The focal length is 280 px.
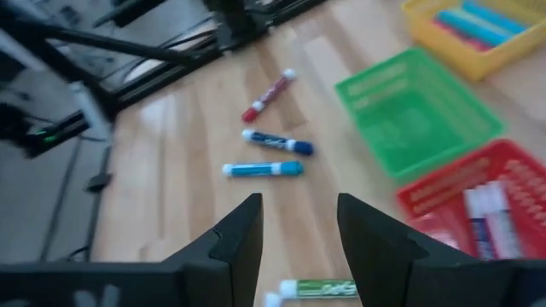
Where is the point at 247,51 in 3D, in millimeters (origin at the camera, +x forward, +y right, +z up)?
(571, -53, 213)

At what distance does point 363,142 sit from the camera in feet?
1.163

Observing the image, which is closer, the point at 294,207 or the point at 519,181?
the point at 519,181

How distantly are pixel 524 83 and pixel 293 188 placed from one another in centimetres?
29.2

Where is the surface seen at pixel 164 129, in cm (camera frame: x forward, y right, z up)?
(54.1, -21.4, 5.0)

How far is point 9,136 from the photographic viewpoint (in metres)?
0.629

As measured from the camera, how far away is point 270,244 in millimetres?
328

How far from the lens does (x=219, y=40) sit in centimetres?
57.9

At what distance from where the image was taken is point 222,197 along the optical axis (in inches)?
15.56

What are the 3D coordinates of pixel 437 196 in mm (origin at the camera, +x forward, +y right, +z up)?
(268, 159, -41)

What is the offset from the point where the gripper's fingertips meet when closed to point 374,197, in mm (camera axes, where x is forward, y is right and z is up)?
(202, 103, -30)

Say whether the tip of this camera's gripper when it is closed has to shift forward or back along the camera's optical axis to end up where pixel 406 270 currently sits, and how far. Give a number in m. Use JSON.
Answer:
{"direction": "back", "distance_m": 0.049}

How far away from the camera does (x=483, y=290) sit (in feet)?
0.134

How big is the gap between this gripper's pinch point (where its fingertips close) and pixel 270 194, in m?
0.259

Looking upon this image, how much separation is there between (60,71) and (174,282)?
0.682m

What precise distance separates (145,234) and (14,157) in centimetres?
323.7

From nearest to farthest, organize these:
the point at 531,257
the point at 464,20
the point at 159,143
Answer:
the point at 531,257 → the point at 464,20 → the point at 159,143

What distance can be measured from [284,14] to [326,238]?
46.5cm

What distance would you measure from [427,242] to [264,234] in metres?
0.287

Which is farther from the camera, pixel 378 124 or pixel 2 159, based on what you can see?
pixel 2 159

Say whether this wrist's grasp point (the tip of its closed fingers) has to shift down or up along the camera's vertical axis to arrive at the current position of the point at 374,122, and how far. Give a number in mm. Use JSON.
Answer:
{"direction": "up", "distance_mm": 61}

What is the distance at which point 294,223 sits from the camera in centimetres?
33.0

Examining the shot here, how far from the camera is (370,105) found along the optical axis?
0.373 m

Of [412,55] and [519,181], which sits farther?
[412,55]

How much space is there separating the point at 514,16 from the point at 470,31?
0.048m

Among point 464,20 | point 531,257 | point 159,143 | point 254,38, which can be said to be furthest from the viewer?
point 254,38

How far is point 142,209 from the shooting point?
44.6 centimetres
